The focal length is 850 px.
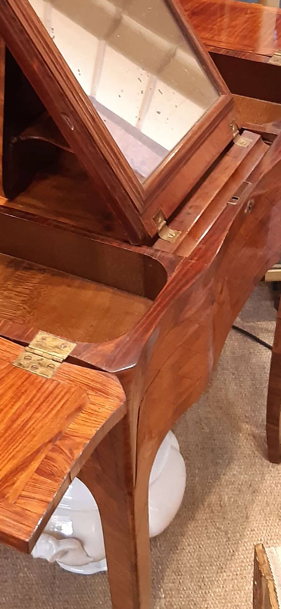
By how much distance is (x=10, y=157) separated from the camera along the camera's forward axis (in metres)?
1.04

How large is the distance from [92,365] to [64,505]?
27.1 inches

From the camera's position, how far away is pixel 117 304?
1017 millimetres

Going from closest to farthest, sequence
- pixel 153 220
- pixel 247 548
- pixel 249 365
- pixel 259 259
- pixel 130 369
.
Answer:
pixel 130 369, pixel 153 220, pixel 259 259, pixel 247 548, pixel 249 365

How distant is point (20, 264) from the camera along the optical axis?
1070mm

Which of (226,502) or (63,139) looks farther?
(226,502)

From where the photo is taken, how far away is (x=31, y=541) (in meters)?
0.70

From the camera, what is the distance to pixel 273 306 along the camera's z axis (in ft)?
7.14

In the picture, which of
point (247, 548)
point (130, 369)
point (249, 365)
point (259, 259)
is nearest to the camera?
point (130, 369)

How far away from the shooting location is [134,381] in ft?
2.80

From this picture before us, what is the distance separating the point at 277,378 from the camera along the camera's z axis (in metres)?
1.67

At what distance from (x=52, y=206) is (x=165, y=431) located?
12.1 inches

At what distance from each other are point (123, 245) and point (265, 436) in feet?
3.34

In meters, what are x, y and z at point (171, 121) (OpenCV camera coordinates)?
(0.04, -0.23, 1.05)

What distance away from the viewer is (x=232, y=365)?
2036 millimetres

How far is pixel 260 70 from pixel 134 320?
51cm

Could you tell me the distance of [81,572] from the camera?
5.36 ft

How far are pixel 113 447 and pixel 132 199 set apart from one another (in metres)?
0.27

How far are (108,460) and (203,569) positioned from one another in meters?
0.82

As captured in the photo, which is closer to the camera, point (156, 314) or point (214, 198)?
point (156, 314)

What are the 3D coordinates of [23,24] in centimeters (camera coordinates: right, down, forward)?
(-12, -30, 87)

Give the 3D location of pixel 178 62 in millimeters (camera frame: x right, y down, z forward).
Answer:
(51, -317, 1098)
